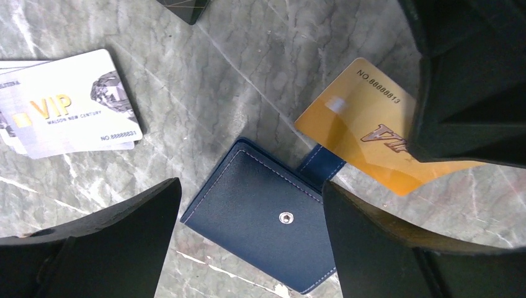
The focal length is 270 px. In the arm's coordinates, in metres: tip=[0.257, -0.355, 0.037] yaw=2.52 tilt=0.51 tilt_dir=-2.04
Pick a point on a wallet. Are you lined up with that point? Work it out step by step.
Wallet: at (254, 210)
Going straight down, the gripper lands at: (253, 175)
Error right in the image ~ 0.000 m
Error up in the image ~ -0.024 m
Image right, in the arm's axes = (cos(yaw), sin(yaw)) = (cos(2.52), sin(2.52)) = (-0.813, 0.582)
Image up, in the arm's axes = (-sin(yaw), cos(yaw)) = (-0.582, -0.813)
Move = error right * image right + error up * image up = 0.000 * (-0.813, 0.582) + (-0.024) * (-0.582, -0.813) = (0.014, 0.020) m
New position = tip + move = (0.257, -0.355) + (0.014, 0.020) = (0.271, -0.335) m
Distance to move = sqrt(0.014**2 + 0.020**2) = 0.024 m
Lined up (within 0.02 m)? 0.024 >= 0.02, so no
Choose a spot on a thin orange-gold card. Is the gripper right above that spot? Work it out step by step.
Thin orange-gold card: at (356, 119)
Going straight down, the gripper lands at: (253, 175)
Error right in the image ~ 0.055 m
Error up in the image ~ 0.035 m
Image right, in the arm's axes = (cos(yaw), sin(yaw)) = (cos(2.52), sin(2.52)) = (-0.813, 0.582)
Image up, in the arm's axes = (-sin(yaw), cos(yaw)) = (-0.582, -0.813)
Move = error right * image right + error up * image up = 0.055 * (-0.813, 0.582) + 0.035 * (-0.582, -0.813) = (-0.065, 0.004) m
New position = tip + move = (0.257, -0.355) + (-0.065, 0.004) = (0.192, -0.351) m
Distance to move = sqrt((-0.065)**2 + 0.004**2) = 0.065 m
Lined up (within 0.02 m)? 0.065 >= 0.02, so no
